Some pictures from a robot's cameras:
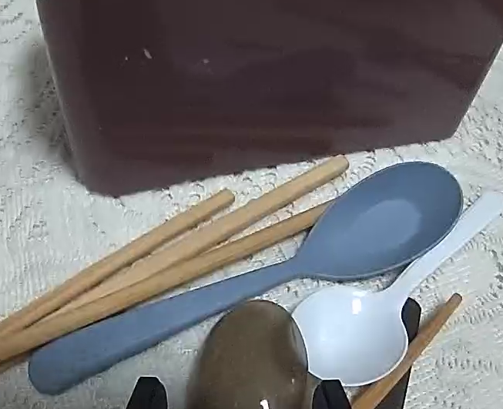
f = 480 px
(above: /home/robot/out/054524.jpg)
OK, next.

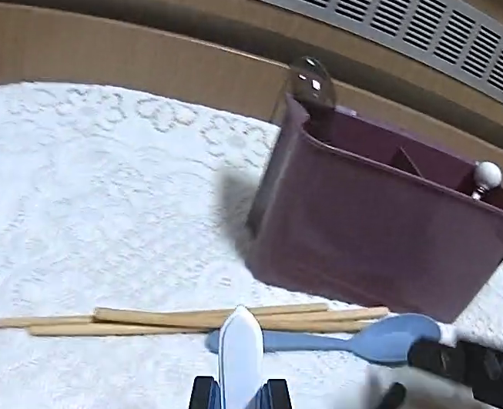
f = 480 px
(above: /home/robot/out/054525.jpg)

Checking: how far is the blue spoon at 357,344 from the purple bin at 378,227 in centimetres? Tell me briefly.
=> Approximately 7.6 cm.
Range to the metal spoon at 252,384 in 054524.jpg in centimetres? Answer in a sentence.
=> I'd estimate 11.4 cm.
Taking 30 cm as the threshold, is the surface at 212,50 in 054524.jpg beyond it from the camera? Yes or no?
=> no
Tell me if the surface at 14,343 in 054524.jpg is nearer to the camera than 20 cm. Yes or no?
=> yes
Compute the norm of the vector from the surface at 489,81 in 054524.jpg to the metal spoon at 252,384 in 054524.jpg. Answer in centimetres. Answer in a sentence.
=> My estimate is 24.5 cm.
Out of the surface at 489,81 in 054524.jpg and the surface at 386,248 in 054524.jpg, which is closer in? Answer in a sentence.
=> The surface at 386,248 in 054524.jpg is the nearer one.
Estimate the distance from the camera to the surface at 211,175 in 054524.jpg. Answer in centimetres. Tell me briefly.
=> 17.9 cm from the camera.
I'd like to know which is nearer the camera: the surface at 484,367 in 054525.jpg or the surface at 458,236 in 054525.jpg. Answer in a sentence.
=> Pretty sure it's the surface at 484,367 in 054525.jpg.
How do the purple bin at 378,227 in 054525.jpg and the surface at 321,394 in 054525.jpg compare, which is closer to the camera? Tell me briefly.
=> The surface at 321,394 in 054525.jpg, it seems.
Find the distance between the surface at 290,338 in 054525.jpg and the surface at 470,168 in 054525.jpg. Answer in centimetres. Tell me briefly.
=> Around 20.9 cm.
